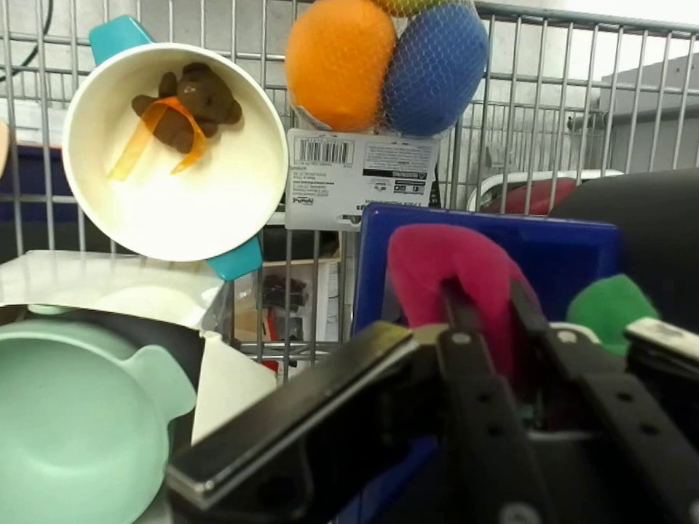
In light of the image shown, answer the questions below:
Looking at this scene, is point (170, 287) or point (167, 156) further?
point (167, 156)

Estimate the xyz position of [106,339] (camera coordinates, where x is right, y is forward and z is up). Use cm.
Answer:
(-11.2, 25.9, -3.6)

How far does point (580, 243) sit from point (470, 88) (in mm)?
125

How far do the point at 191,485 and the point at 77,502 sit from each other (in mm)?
247

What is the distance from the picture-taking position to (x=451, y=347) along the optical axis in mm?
117

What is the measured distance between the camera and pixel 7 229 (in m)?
0.38

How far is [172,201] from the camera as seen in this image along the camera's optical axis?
0.36 metres

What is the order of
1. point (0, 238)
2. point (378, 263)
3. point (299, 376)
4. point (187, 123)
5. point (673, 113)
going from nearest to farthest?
point (299, 376), point (378, 263), point (187, 123), point (0, 238), point (673, 113)

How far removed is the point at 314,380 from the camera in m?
0.11

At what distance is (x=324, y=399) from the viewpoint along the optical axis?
106mm

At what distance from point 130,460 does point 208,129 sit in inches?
7.81

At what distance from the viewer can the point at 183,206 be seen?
36.2 cm

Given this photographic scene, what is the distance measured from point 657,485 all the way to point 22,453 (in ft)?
0.99

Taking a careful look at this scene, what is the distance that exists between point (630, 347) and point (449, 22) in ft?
0.84

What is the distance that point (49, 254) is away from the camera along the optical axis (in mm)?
364

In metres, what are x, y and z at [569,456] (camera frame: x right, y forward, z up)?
(0.037, 0.088, -0.033)

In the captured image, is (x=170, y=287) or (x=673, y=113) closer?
(x=170, y=287)

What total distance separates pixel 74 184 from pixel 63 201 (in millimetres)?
71

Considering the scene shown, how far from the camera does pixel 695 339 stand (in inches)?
4.75

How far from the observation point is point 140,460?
0.918ft

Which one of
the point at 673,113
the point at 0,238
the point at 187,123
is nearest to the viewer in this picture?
the point at 187,123

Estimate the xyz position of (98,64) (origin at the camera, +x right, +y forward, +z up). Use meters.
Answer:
(-0.137, 0.306, 0.109)
